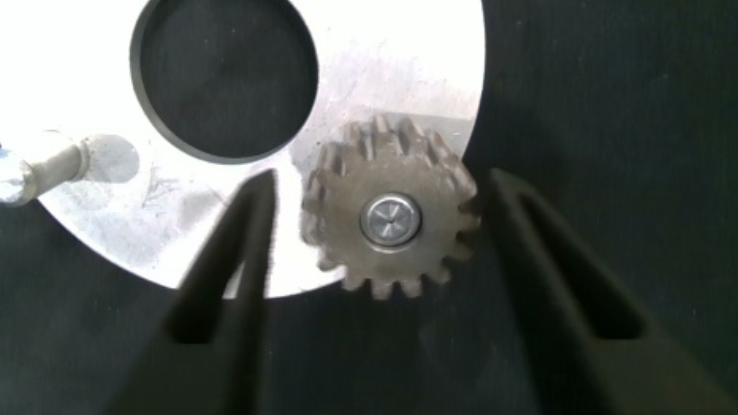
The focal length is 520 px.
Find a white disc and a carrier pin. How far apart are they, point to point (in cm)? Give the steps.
White disc: pixel (407, 19), depth ~ 13.3 cm
Carrier pin: pixel (56, 167), depth ~ 13.8 cm
Offset in the image plane ~ 10.1 cm
Depth offset = 13.8 - 13.3 = 0.5 cm
Distance = sqrt(offset in the image plane**2 + depth offset**2) = sqrt(10.1**2 + 0.5**2) = 10.1 cm
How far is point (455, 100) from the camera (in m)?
0.140
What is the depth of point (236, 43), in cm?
14.3
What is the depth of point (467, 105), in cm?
14.0
